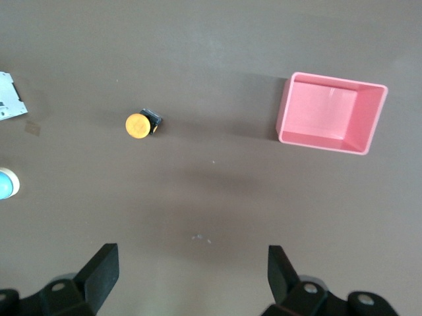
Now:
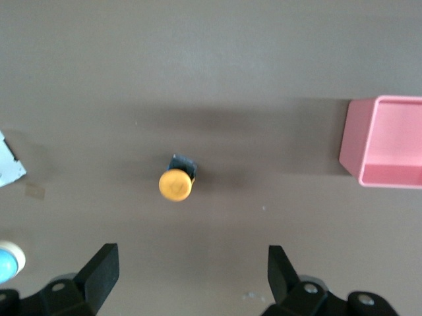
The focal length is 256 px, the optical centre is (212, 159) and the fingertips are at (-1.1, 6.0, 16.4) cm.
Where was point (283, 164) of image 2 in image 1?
[231, 126]
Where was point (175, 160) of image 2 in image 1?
[143, 111]
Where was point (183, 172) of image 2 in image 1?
[146, 118]
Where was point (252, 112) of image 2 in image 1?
[209, 81]
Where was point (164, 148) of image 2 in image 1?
[137, 102]
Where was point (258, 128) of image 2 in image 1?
[213, 94]
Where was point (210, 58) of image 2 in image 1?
[178, 34]
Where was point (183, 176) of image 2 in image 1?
[144, 119]
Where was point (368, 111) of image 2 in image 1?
[289, 84]
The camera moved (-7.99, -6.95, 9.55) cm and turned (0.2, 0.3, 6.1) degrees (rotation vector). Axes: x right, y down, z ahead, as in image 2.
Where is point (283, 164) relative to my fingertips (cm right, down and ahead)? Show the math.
Match in image 1: (231, 126)
Lens distortion: small
Corrected for the turn = (231, 126) rotated by (-0.2, -0.3, -6.1) degrees = (226, 125)
Parallax in x = 226 - 283 = -57 px
Pixels from centre = 226 - 212 = 14 px
Depth = (focal length × move right - pixels from centre × move ahead) / parallax = (256 × (-7.99) - 14 × 9.55) / (-57) = (-2045.44 - 133.7) / (-57) = -2179.14 / (-57) = 38.2 cm
Right of the camera = (x - centre x) × depth / focal length = (283 - 212) × 38.2 / 256 = 10.6 cm
Down from the camera = (y - centre y) × depth / focal length = (164 - 159) × 38.2 / 256 = 0.7 cm
From the fingertips = (right, down, depth) - fingertips = (10.6, 0.7, 38.2) - (-1.1, 6.0, 16.4) = (11.7, -5.3, 21.8) cm
Between the fingers? no
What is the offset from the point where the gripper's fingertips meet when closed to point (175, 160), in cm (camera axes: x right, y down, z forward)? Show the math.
Match in image 1: (143, 111)
Lens distortion: small
Corrected for the turn = (143, 111) rotated by (-0.2, -0.3, -6.1) degrees = (137, 120)
Parallax in y = 120 - 160 = -40 px
Pixels from centre = 120 - 159 = -39 px
Depth = (focal length × move down - pixels from centre × move ahead) / parallax = (256 × (-6.95) - (-39) × 9.55) / (-40) = (-1779.2 - (-372.45)) / (-40) = -1406.75 / (-40) = 35.2 cm
Right of the camera = (x - centre x) × depth / focal length = (175 - 212) × 35.2 / 256 = -5.1 cm
Down from the camera = (y - centre y) × depth / focal length = (160 - 159) × 35.2 / 256 = 0.1 cm
From the fingertips = (right, down, depth) - fingertips = (-5.1, 0.1, 35.2) - (-1.1, 6.0, 16.4) = (-4.0, -5.9, 18.8) cm
Between the fingers? no
